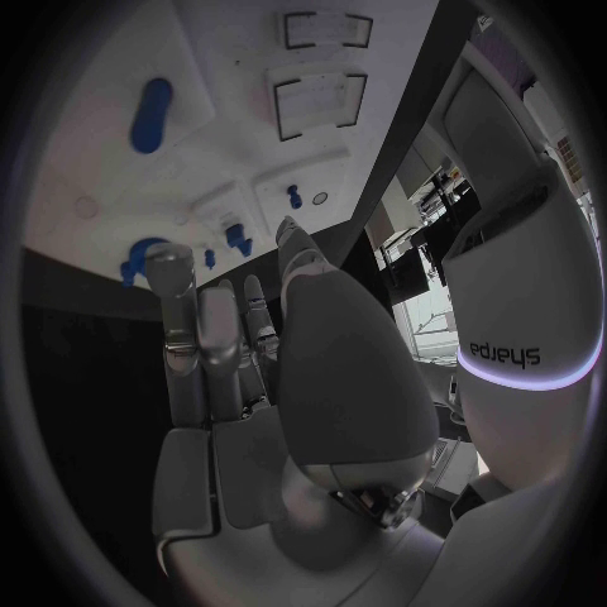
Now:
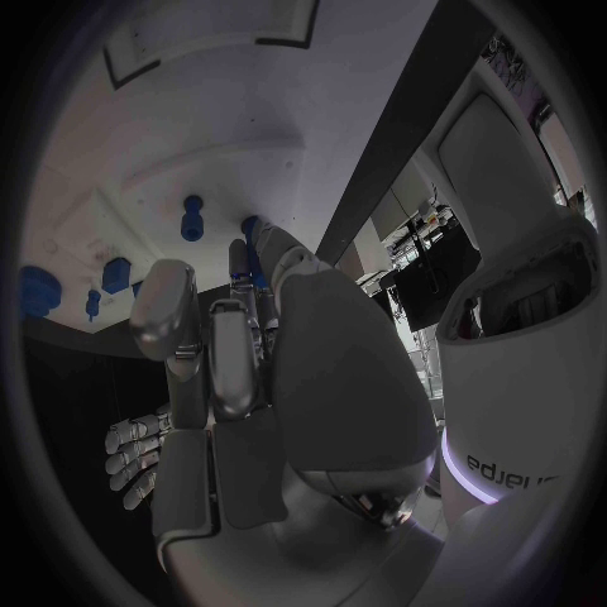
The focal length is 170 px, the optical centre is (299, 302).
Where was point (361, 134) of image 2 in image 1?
[379, 141]
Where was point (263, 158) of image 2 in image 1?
[330, 164]
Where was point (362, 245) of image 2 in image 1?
[390, 203]
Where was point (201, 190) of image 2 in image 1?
[297, 182]
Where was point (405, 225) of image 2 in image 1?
[430, 181]
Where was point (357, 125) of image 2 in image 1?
[376, 137]
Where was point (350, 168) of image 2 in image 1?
[374, 159]
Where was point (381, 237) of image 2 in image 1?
[407, 194]
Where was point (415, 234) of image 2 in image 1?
[440, 189]
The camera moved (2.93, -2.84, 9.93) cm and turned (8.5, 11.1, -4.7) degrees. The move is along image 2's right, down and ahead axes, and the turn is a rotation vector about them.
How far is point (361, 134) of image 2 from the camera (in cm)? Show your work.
Match in image 1: (379, 141)
Lens distortion: too large to triangulate
Depth ≈ 8.9 cm
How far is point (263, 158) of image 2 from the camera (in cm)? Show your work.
Match in image 1: (330, 164)
Lens distortion: too large to triangulate
Depth ≈ 8.2 cm
